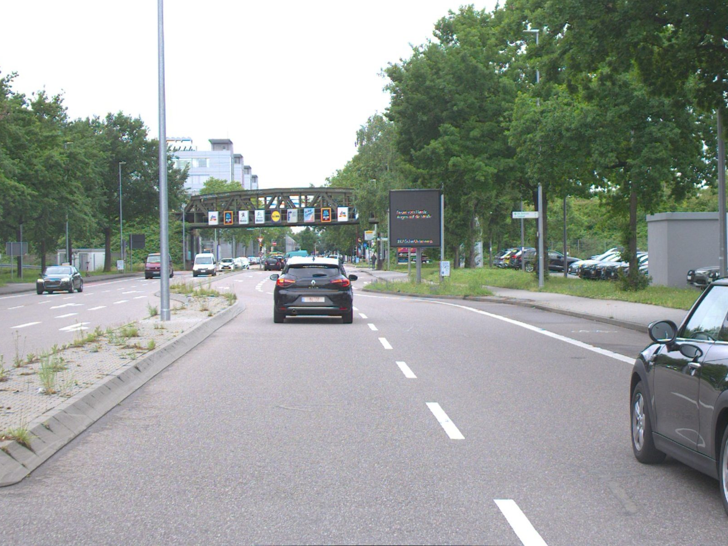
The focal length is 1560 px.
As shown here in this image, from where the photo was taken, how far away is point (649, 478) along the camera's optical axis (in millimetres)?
10824

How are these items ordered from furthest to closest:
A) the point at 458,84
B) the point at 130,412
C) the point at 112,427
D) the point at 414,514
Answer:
1. the point at 458,84
2. the point at 130,412
3. the point at 112,427
4. the point at 414,514

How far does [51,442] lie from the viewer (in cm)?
1119

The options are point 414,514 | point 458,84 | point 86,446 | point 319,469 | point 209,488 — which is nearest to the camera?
point 414,514

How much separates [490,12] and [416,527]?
64.3 metres

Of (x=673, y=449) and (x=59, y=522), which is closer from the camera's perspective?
(x=59, y=522)

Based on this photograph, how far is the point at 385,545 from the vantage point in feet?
26.9

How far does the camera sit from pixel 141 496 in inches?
384

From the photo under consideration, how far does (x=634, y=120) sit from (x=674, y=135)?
168 cm

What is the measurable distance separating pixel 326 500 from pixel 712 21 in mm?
21021

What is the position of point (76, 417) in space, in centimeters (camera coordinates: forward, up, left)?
(1289, -118, 237)

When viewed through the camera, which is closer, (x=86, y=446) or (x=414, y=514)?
(x=414, y=514)

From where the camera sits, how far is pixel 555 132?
49.0 meters

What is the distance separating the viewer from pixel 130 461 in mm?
11211

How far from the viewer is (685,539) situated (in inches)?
335

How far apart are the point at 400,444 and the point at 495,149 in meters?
54.4

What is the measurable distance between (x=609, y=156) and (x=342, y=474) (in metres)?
37.4

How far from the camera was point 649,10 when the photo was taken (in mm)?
27212

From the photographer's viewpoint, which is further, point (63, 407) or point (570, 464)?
point (63, 407)

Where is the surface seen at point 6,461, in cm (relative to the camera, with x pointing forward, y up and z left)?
(1015, -122, 233)

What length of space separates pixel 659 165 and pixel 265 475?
37528 mm

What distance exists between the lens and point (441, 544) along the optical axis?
8.26m

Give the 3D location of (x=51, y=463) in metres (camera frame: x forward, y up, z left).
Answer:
(10.84, -1.31, 2.17)
